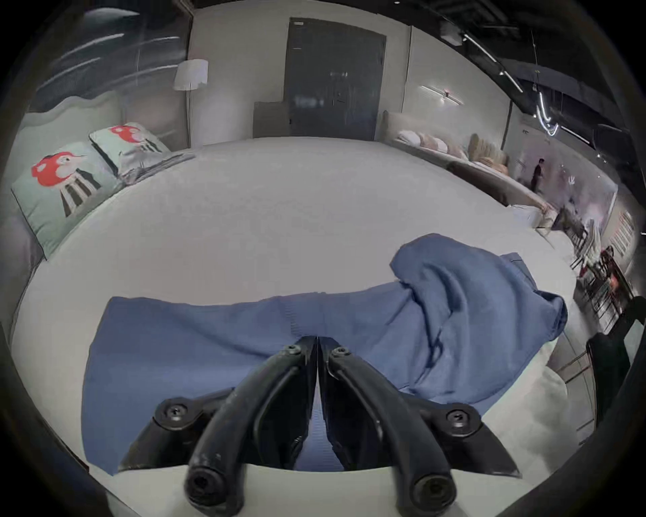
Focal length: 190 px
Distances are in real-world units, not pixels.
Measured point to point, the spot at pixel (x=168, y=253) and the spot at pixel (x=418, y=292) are 0.3 m apart.
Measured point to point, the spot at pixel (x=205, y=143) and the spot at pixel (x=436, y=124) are 3.9 m apart.
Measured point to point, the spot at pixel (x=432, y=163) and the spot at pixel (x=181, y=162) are 2.3 m apart.
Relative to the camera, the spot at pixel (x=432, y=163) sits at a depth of 1.8 m.
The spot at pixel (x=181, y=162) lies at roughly 0.6 m from the camera.
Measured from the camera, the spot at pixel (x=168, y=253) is 0.2 m away.
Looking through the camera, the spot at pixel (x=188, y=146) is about 1.9 m away.
